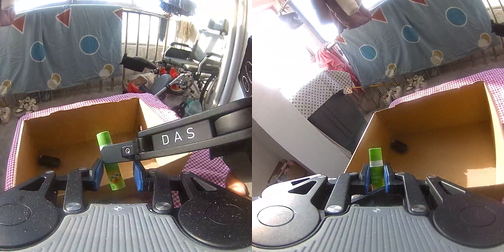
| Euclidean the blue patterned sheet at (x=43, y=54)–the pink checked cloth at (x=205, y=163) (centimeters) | 148.1 |
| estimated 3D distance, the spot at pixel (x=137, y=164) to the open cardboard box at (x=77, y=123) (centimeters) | 27.2 |
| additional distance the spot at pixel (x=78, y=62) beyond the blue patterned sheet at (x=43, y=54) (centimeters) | 20.5 |
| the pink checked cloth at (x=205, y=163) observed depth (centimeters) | 35.5 |
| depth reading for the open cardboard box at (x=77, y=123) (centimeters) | 36.0 |
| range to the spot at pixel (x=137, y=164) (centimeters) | 12.2 |
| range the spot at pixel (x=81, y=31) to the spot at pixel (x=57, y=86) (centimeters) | 60.9 |
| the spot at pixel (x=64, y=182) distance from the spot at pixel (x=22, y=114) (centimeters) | 145.0 |
